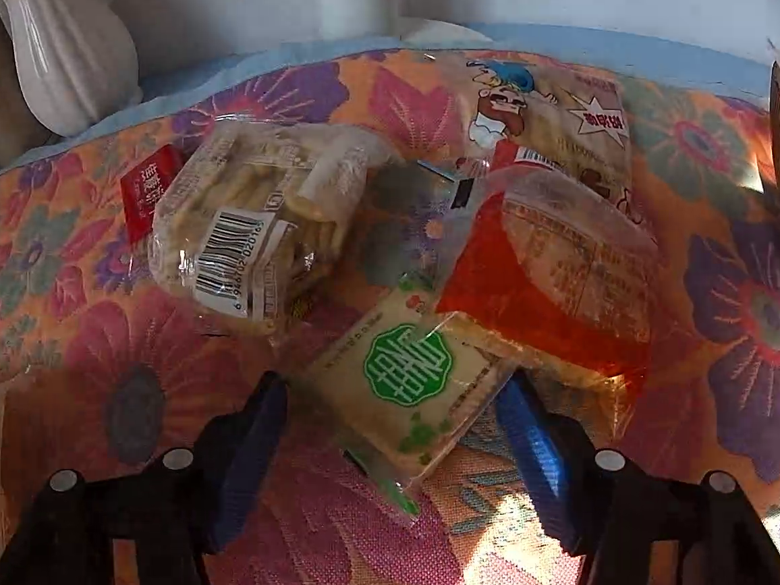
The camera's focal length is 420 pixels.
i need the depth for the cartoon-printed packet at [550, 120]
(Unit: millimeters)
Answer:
about 132 millimeters
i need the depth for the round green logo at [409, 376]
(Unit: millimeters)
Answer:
about 109 millimeters
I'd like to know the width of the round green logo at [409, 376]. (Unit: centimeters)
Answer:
about 2.3 centimeters
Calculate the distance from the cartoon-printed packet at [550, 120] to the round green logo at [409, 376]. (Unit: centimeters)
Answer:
about 9.9 centimeters
